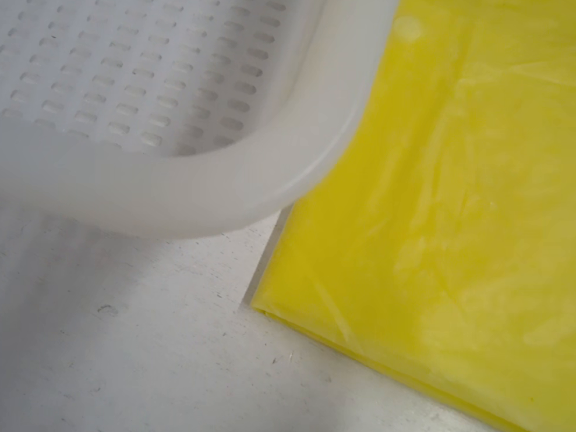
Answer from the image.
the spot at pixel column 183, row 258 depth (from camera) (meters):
0.16
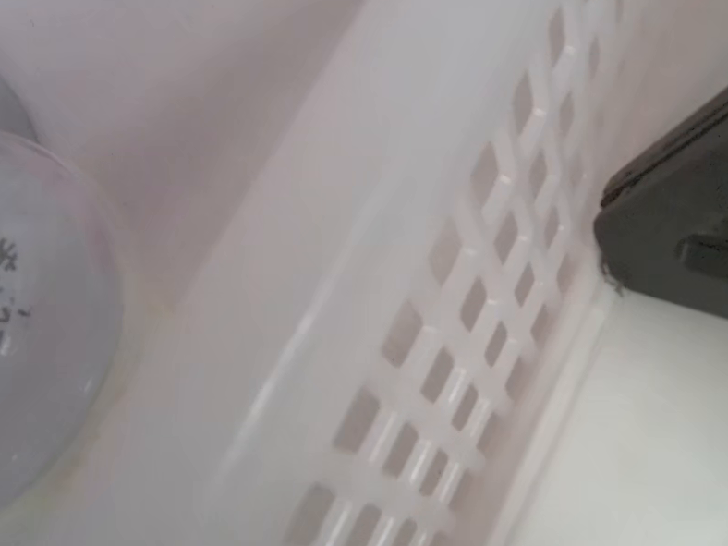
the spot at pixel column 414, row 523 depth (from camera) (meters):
0.11
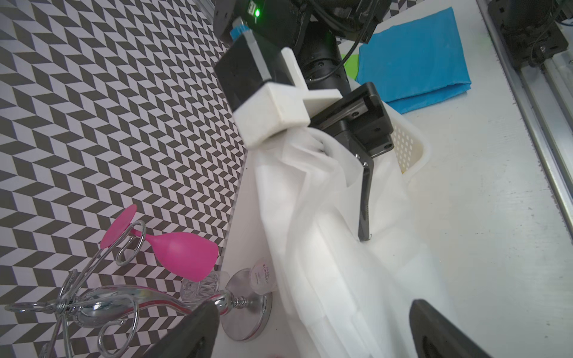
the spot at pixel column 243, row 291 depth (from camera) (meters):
0.45
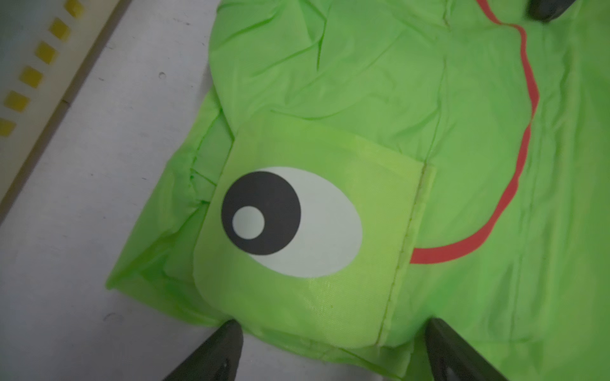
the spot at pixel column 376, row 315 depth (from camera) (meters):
0.08
